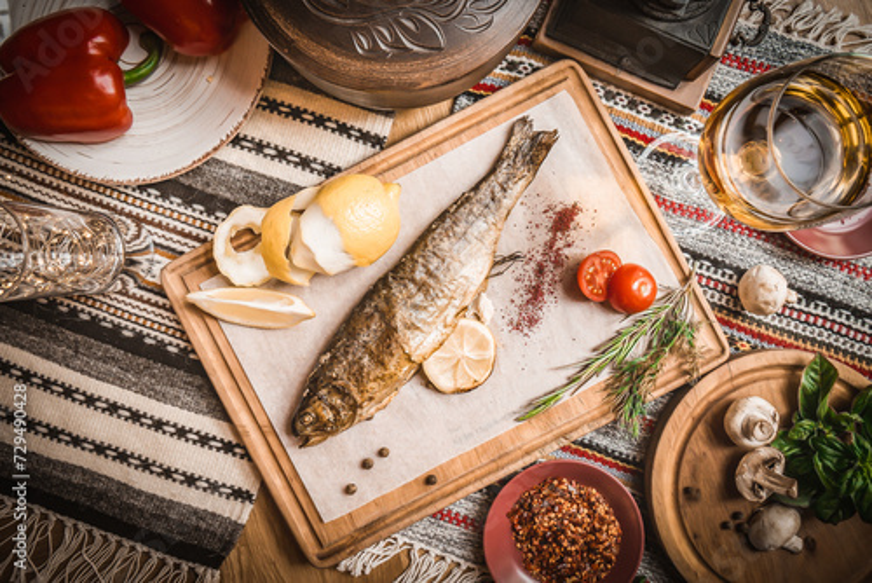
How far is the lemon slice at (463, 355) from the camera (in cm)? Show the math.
Edges: (489, 328), (437, 390)
Physical size: about 5.4 cm
Size in pixels = sqrt((489 - 437)^2 + (390 - 328)^2) = 81 px
Focal length: about 860 px
Depth = focal length * physical size / size in pixels = 860 * 5.4 / 81 = 57.3 cm
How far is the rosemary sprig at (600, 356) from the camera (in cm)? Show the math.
Edges: (516, 420), (694, 282)
Physical size: about 15.3 cm
Size in pixels = sqrt((694 - 516)^2 + (420 - 282)^2) = 225 px
Depth = focal length * physical size / size in pixels = 860 * 15.3 / 225 = 58.5 cm
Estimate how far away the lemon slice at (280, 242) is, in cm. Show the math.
Edges: (304, 189), (299, 286)
Physical size: about 6.2 cm
Size in pixels = sqrt((304 - 299)^2 + (286 - 189)^2) = 97 px
Depth = focal length * physical size / size in pixels = 860 * 6.2 / 97 = 55.0 cm
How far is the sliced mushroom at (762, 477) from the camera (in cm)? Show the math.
Edges: (734, 481), (797, 481)
Physical size: about 4.2 cm
Size in pixels = 797 - 734 = 63 px
Depth = focal length * physical size / size in pixels = 860 * 4.2 / 63 = 57.3 cm
